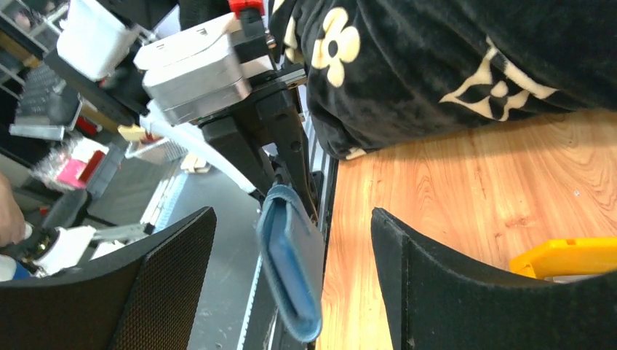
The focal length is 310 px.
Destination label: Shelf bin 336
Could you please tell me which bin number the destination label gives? Bin 336
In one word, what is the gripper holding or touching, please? Nothing
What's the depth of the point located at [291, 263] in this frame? 6.9 inches
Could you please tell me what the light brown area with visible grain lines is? A wood-grain surface
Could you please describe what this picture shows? A gripper's two black ribbed fingers are open around a grey item with a blue edge, with a white and black mechanical device, dark patterned fabric, a wood-grain surface and a cluttered background beyond.
